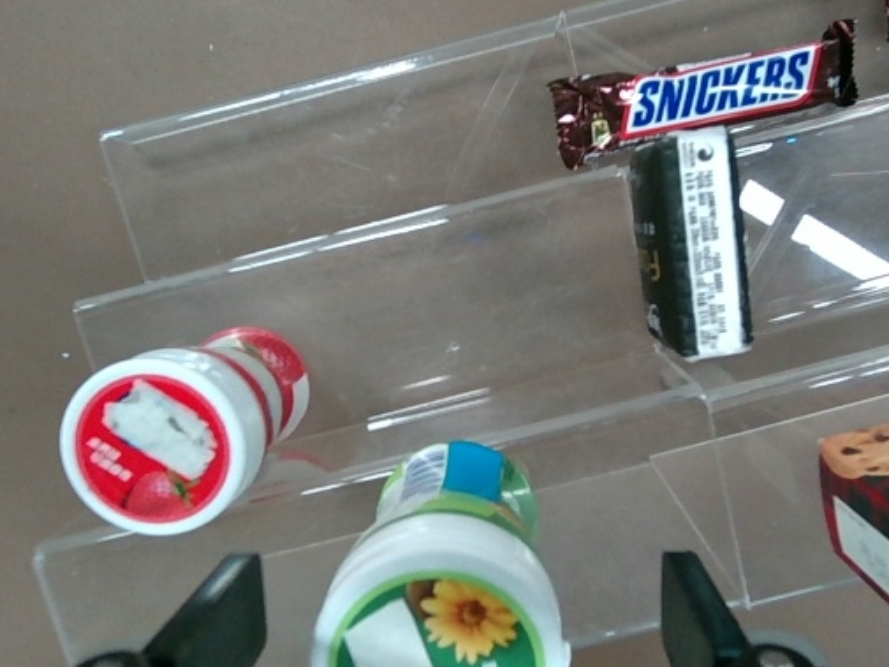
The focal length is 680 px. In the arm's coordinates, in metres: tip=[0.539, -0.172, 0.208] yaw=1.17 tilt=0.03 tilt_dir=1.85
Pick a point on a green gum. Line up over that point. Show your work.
Green gum: pixel (437, 641)
Where the gripper would land: (465, 559)
Error right in the image: about -0.006 m
Error up in the image: about -0.010 m
Image right, in the arm's axes = (cos(yaw), sin(yaw)) = (cos(1.17), sin(1.17)) = (0.390, 0.921)
Image up, in the arm's axes = (-sin(yaw), cos(yaw)) = (-0.921, 0.390)
Move = error right * image right + error up * image up = -0.006 * (0.390, 0.921) + (-0.010) * (-0.921, 0.390) = (0.007, -0.009) m
Goal = tip + move = (0.539, -0.172) + (0.007, -0.009) = (0.546, -0.181) m
Distance to move = sqrt(0.007^2 + (-0.009)^2) = 0.011 m
Already lined up (within 0.02 m)? 0.011 < 0.02, so yes
